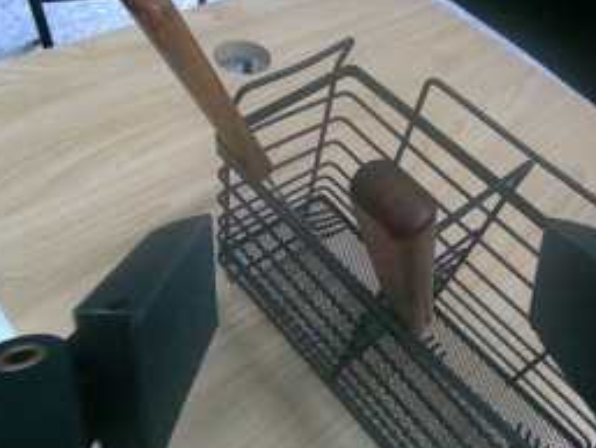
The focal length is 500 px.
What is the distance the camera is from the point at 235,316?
0.971 ft

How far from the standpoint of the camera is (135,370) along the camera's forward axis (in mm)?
70

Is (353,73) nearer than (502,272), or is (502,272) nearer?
(353,73)

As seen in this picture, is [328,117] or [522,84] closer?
[328,117]

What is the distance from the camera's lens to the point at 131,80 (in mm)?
409

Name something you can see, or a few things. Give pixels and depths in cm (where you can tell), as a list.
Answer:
- short wooden handle (397,254)
- long wooden handle (191,66): 15.5 cm
- wire basket (485,384)

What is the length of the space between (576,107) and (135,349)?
50.9cm

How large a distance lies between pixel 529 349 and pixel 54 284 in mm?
284

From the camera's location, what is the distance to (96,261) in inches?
12.11

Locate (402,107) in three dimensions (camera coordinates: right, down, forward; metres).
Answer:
(0.048, -0.053, 0.229)

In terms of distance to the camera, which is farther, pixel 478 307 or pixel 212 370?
pixel 478 307

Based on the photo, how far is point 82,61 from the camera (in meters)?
0.416

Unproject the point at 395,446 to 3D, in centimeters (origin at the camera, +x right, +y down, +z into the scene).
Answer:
(5.2, 11.7, 25.9)

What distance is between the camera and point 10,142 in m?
0.355

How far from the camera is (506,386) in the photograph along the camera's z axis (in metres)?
0.284

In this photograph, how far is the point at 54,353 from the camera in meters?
0.066

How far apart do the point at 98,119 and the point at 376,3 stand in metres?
0.320

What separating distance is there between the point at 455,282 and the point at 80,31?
1.398 meters
